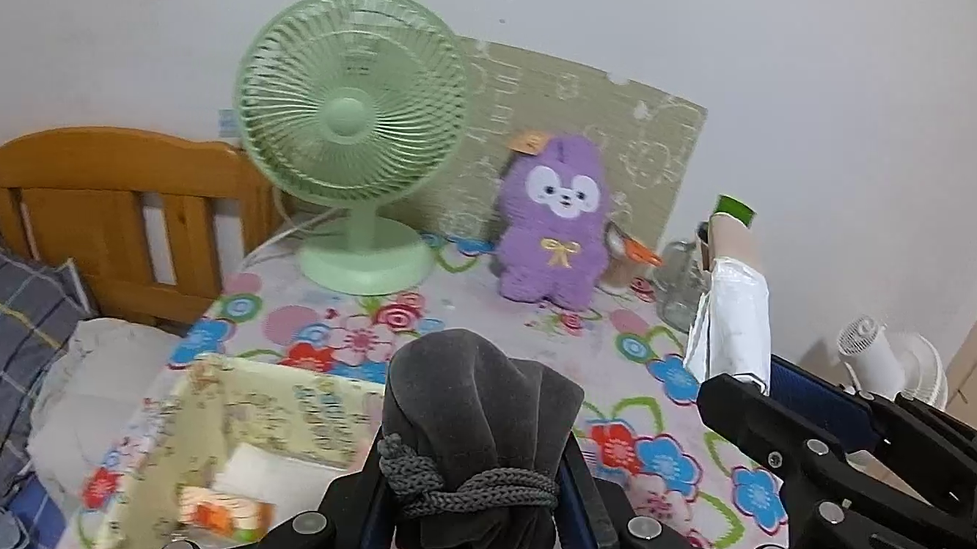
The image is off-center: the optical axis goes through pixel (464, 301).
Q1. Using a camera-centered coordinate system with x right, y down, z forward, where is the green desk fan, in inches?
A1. (-3.9, -7.4, 12.7)

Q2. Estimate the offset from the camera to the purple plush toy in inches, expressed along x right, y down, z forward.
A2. (3.6, -3.2, 20.3)

